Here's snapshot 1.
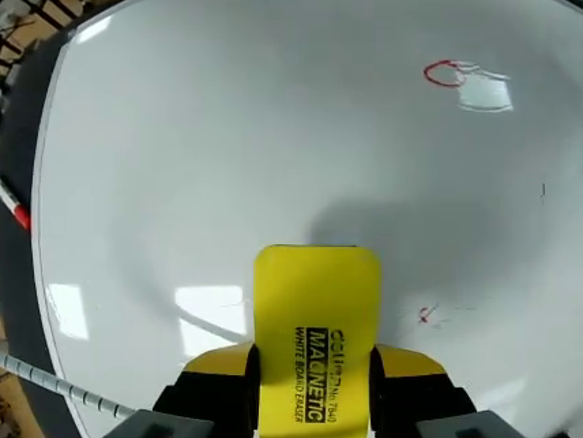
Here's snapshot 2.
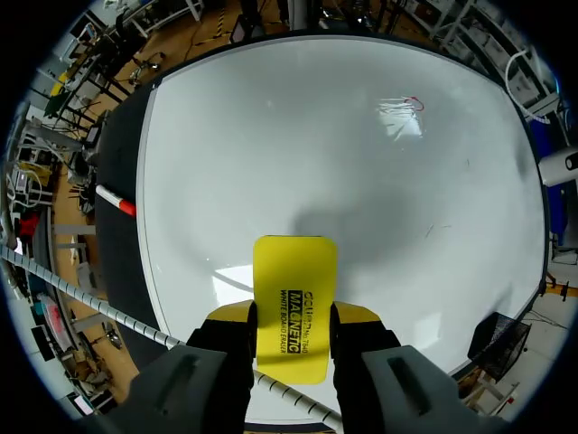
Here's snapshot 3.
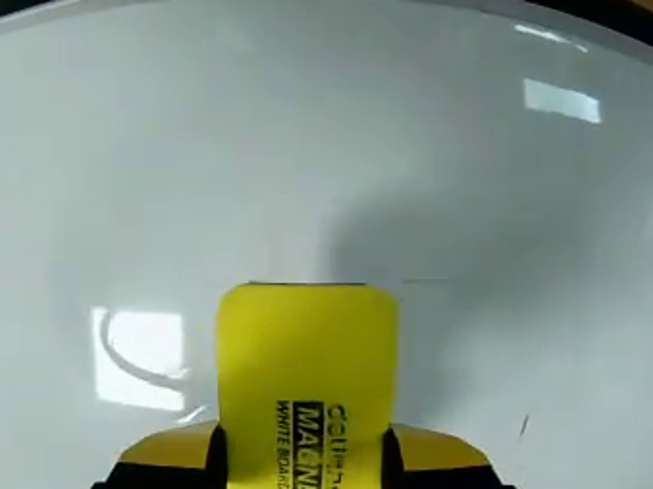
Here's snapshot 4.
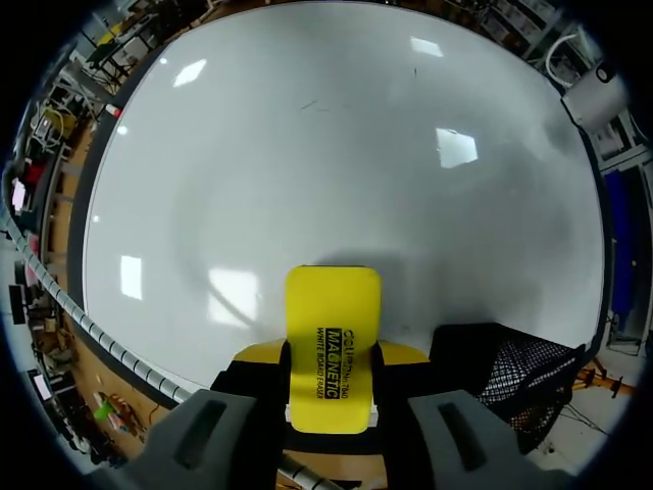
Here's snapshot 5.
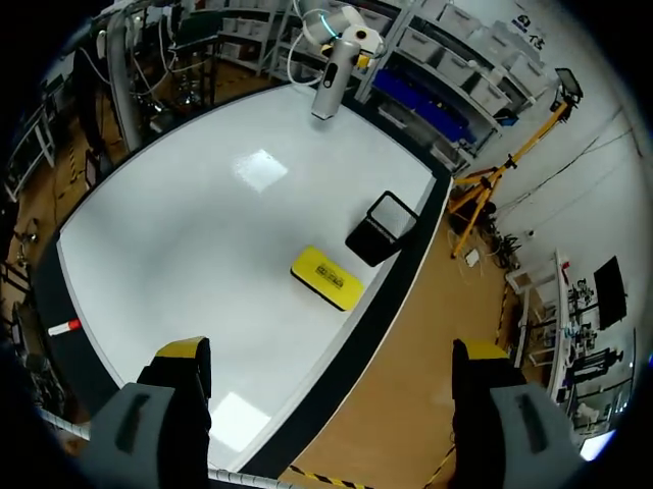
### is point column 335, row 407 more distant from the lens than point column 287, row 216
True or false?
False

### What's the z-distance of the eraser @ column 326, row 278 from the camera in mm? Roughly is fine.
Close to 317mm.

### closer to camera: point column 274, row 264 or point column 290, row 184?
Point column 274, row 264, by the look of it.

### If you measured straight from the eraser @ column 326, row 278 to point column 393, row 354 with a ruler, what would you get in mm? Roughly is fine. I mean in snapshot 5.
Approximately 1066mm.

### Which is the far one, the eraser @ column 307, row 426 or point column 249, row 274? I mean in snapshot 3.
Point column 249, row 274, I'd say.

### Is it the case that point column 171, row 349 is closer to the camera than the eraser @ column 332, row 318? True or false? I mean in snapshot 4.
False

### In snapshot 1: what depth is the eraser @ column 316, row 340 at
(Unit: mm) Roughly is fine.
105mm or so.

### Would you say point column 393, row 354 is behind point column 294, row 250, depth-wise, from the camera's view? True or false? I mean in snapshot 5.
True

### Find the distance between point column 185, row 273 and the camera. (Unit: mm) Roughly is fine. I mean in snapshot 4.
It's about 148mm away.

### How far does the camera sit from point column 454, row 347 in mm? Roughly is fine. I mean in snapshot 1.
Its depth is about 152mm.

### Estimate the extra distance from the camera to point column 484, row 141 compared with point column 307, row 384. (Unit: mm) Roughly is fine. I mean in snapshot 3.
86mm behind.

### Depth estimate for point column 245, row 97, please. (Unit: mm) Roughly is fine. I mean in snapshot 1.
About 179mm from the camera.

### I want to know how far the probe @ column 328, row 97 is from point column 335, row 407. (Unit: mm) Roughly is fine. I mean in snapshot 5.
555mm

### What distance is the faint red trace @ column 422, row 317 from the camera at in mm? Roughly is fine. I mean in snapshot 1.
Roughly 157mm.

